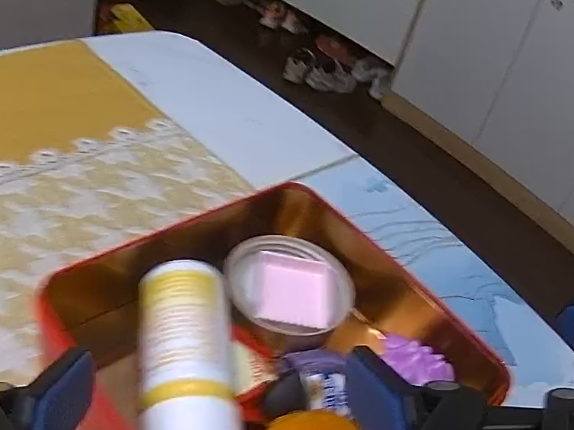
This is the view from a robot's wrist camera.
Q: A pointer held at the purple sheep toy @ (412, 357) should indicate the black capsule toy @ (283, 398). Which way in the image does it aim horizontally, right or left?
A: left
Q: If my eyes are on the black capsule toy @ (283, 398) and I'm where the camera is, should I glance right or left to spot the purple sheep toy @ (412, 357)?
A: right
